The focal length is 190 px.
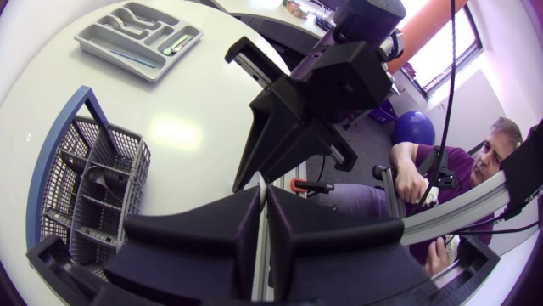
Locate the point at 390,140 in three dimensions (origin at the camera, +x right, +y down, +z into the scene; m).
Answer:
(1.950, 0.030, 2.494)

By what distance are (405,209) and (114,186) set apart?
0.816 m

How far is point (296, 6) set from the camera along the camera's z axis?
1.120 meters

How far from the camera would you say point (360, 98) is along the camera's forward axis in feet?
0.406

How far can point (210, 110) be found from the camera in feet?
1.500

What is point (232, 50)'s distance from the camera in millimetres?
139

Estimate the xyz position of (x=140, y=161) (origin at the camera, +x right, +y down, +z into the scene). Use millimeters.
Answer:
(-175, 32, 232)

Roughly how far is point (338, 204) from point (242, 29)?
0.793 meters

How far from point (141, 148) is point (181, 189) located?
13.6 cm

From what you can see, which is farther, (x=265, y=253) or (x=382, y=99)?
(x=265, y=253)

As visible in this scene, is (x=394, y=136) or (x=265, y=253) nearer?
(x=265, y=253)

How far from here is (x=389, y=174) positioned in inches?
21.98

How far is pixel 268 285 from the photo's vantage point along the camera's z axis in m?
0.286

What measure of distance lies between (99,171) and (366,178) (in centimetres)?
206.7

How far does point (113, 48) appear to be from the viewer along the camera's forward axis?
1.298 ft

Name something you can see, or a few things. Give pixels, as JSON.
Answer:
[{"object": "organizer", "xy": [94, 38]}, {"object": "basket", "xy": [94, 182]}]

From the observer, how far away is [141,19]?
491 mm

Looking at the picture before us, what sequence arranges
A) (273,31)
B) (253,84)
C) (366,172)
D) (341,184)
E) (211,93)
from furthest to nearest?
(273,31) → (366,172) → (341,184) → (253,84) → (211,93)
